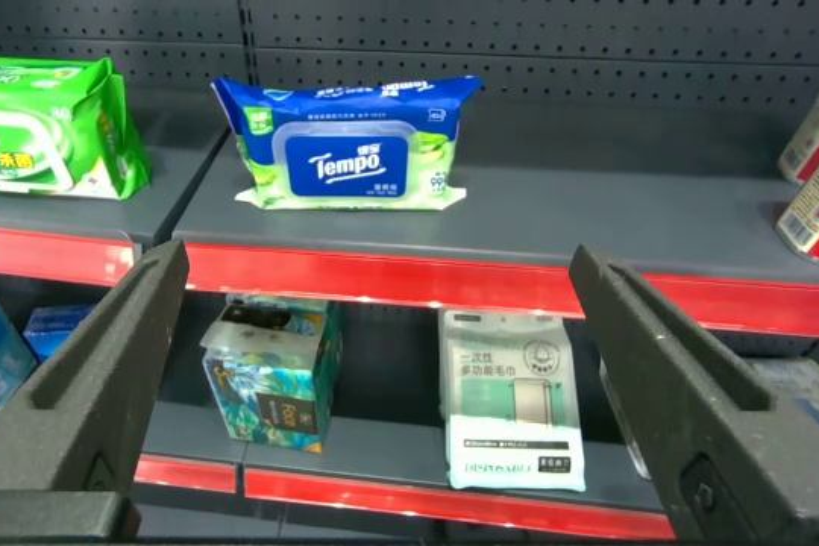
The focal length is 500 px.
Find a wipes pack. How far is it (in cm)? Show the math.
Location: (343, 146)
Endpoints: (237, 144), (456, 143)
Size in pixels = √((456 - 237)² + (144 - 143)²) = 219 px
Actual size ≈ 17.2 cm
Distance = focal length · actual size / size in pixels = 500 · 17.2 / 219 = 39.3 cm
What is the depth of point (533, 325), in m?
0.690
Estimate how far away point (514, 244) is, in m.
0.393
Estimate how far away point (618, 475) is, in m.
0.665
